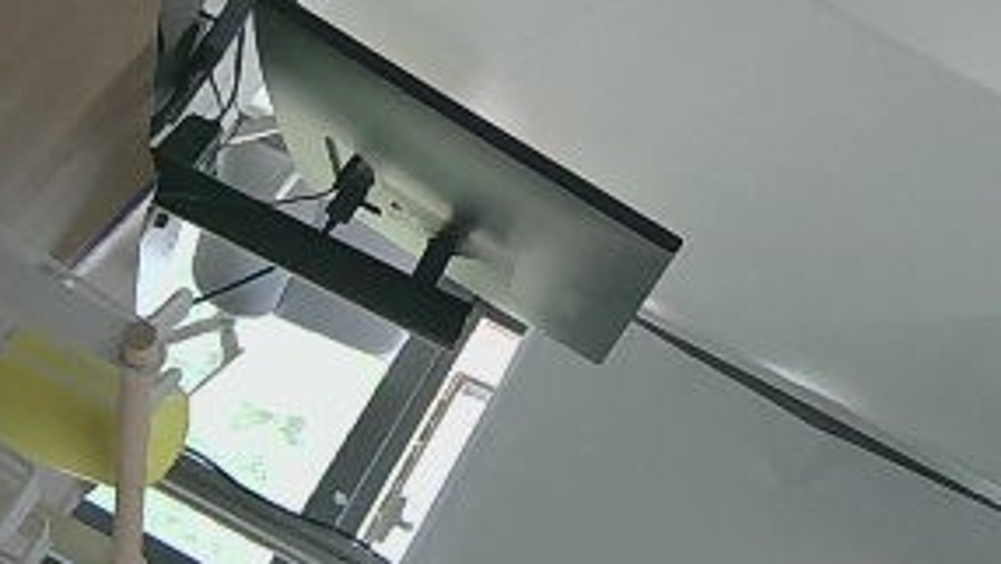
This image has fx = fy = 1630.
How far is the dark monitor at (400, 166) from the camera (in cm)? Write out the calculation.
True size ≈ 31.3 cm
Edges: (267, 85), (634, 310)
Size in pixels = sqrt((634 - 267)^2 + (310 - 85)^2) = 430 px
Distance = focal length * true size / size in pixels = 1630 * 31.3 / 430 = 118.6 cm
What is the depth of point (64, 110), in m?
0.92
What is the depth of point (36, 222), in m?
0.96
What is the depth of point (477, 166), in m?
1.07
